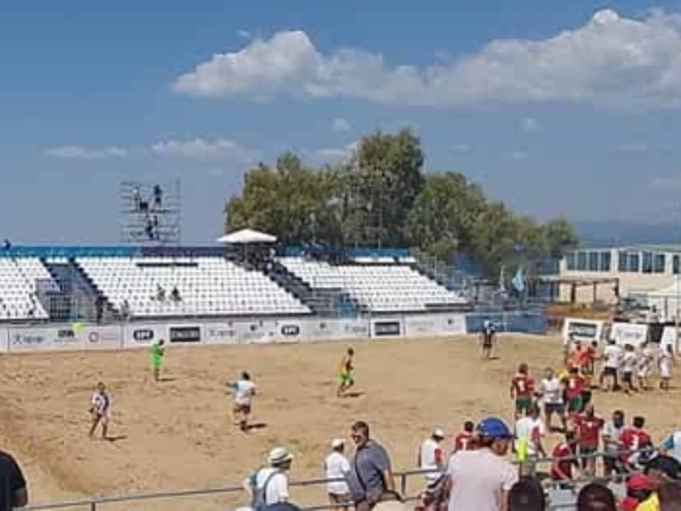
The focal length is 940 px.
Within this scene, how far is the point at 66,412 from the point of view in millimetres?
22876

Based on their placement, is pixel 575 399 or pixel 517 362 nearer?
pixel 575 399

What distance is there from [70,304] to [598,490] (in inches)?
1560

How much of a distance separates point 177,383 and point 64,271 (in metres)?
20.2

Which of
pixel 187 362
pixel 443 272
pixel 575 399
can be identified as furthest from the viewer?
pixel 443 272

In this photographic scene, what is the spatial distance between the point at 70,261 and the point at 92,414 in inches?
1041

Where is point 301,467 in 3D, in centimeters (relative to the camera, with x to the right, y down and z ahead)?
(-81, 399, 1795)

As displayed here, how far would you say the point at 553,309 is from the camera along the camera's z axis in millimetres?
56342

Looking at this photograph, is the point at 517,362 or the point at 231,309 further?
the point at 231,309

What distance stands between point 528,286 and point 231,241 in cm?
2298

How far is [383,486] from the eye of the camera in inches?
400

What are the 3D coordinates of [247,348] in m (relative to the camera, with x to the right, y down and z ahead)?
(-3.79, 3.66, 37.00)

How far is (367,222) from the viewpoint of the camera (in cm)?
7731

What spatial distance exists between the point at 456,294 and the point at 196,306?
15712 mm

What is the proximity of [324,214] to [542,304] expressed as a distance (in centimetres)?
2700

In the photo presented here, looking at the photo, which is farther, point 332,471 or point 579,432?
point 579,432

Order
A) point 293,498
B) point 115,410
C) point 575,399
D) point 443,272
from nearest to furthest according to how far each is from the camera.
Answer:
1. point 293,498
2. point 575,399
3. point 115,410
4. point 443,272

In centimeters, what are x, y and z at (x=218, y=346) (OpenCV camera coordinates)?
(-496, 361, 3708)

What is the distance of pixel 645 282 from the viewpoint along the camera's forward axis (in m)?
66.6

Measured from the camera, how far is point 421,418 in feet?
77.0

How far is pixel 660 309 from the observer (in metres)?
45.4

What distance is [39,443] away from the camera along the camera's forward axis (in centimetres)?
1915

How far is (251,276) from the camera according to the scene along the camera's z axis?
50193 mm
